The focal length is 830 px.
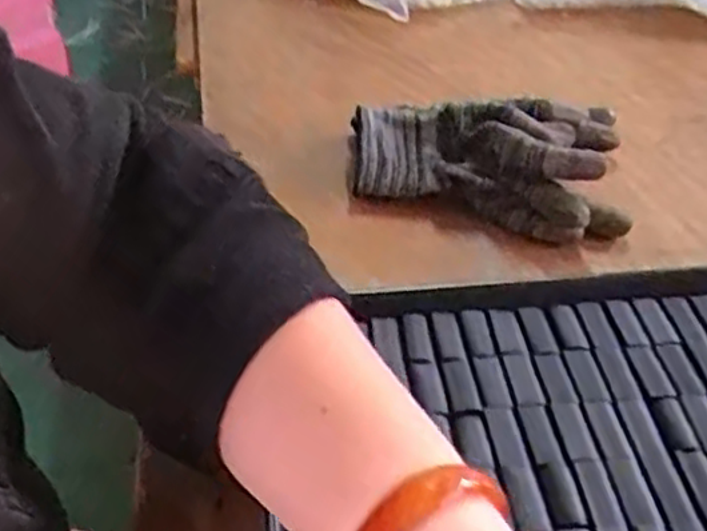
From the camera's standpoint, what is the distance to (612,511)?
13.61 inches

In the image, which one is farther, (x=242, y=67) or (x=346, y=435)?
(x=242, y=67)

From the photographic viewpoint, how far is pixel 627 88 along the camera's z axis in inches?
25.91

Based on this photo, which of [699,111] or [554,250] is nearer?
[554,250]

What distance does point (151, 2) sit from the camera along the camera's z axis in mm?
2399

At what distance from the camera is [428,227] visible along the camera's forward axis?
50.9 centimetres

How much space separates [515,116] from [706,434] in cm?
22.3

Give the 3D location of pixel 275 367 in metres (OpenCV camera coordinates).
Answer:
(-0.025, 0.033, 0.269)

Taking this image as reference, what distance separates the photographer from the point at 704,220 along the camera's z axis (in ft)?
1.708

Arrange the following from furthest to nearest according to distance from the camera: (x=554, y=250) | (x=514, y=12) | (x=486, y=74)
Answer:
(x=514, y=12) → (x=486, y=74) → (x=554, y=250)

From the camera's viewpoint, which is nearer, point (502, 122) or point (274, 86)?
point (502, 122)

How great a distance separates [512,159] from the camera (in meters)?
0.517

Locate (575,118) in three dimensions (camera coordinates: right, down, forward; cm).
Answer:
(14.4, -9.6, 54.7)

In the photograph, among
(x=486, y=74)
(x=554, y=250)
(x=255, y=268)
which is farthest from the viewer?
(x=486, y=74)

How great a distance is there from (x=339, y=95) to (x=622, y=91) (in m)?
0.225

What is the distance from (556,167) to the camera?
49.2 centimetres

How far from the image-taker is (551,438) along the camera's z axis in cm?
37.3

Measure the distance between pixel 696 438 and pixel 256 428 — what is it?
0.209 metres

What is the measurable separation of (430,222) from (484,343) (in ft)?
0.382

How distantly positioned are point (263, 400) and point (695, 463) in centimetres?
20.3

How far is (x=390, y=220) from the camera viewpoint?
1.693ft

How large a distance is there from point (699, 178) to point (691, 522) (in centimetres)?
28.0

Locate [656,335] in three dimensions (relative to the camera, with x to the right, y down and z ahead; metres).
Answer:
(0.151, 0.035, 0.424)
